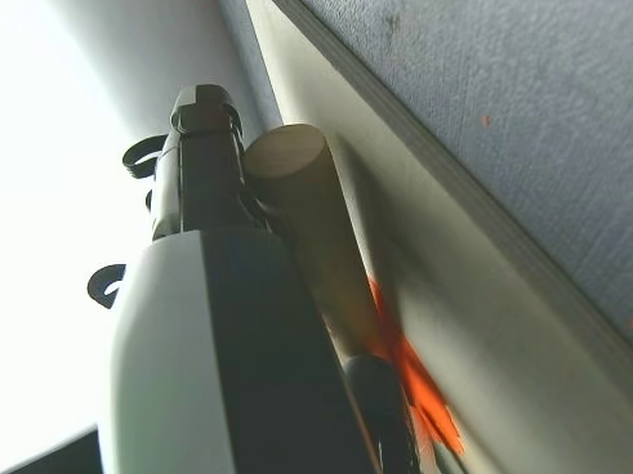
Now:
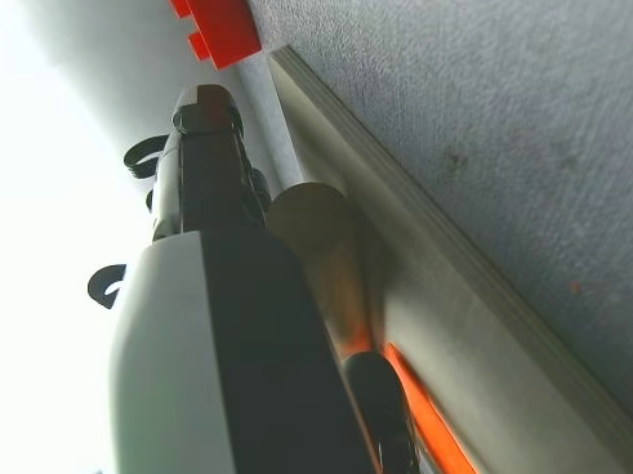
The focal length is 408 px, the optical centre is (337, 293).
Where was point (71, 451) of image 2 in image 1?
[65, 402]
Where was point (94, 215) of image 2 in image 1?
[83, 157]
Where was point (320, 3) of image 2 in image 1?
out of view
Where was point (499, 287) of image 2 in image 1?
[432, 148]
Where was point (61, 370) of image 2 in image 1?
[53, 318]
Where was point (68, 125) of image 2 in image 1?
[56, 61]
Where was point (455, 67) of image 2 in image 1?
out of view
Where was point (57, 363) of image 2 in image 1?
[49, 311]
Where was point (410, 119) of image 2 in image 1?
out of view
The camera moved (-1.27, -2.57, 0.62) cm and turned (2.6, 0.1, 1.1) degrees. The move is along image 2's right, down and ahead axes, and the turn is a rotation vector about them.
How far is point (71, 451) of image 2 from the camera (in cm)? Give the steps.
Match in image 1: (65, 402)
Lens distortion: too large to triangulate
Estimated depth ~ 45.8 cm
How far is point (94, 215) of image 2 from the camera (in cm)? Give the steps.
Match in image 1: (83, 157)
Lens distortion: too large to triangulate
Estimated depth ~ 27.9 cm
